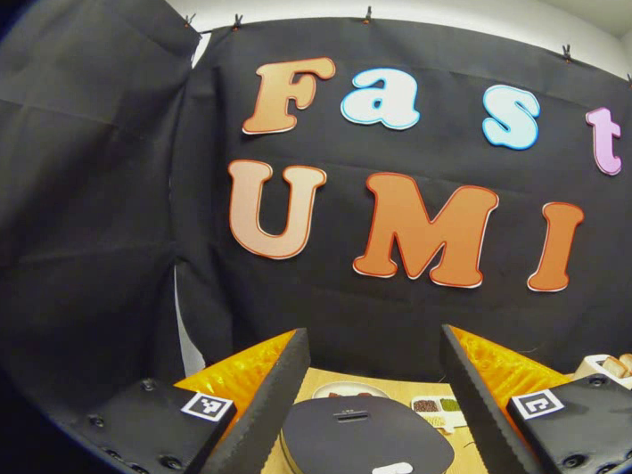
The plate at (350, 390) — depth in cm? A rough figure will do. 60 centimetres.
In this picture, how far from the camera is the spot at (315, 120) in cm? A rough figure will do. 77 centimetres.
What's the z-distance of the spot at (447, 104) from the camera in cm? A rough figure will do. 63 centimetres.
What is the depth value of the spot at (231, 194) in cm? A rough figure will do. 89 centimetres.
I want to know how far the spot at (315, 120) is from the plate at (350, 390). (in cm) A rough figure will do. 83 centimetres.
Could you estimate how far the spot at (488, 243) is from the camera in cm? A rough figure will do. 64 centimetres.
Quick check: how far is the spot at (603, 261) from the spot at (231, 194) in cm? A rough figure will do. 118 centimetres.
